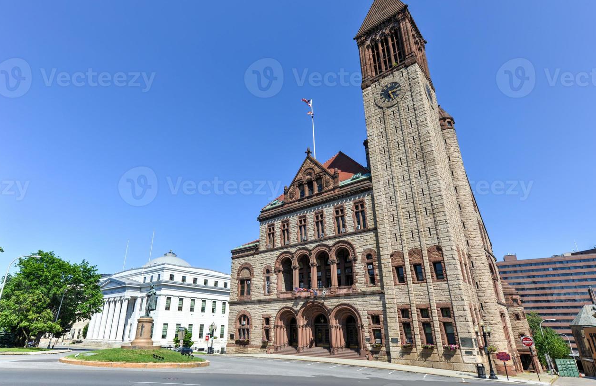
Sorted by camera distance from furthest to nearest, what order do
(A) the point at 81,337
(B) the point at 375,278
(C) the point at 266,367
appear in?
1. (A) the point at 81,337
2. (B) the point at 375,278
3. (C) the point at 266,367

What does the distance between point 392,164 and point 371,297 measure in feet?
46.0

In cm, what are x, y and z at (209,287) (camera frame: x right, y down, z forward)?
(-1774, 1907, 6499)

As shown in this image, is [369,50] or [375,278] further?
[369,50]

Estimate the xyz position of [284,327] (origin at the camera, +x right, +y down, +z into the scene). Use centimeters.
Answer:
(-154, 1566, 3719)

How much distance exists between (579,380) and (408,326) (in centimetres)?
1707

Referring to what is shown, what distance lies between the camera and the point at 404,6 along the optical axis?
39.3m

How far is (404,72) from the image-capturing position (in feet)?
121

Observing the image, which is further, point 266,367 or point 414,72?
point 414,72

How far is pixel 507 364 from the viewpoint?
26.0 metres

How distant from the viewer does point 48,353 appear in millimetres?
31228

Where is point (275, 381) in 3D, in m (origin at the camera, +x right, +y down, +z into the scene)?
(-1.09, 9.28, 15.66)

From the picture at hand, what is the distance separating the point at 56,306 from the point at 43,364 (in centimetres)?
3158

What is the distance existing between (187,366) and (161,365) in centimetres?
165

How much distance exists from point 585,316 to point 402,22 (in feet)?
246

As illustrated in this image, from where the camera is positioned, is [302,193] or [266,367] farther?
[302,193]

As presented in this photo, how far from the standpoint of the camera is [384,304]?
100 feet

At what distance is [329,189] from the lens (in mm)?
38178

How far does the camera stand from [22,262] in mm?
44167

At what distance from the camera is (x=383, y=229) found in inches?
1279

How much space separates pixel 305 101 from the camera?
44.5 metres

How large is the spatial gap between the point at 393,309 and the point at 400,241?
6395 mm

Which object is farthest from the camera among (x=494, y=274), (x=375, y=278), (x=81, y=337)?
(x=81, y=337)
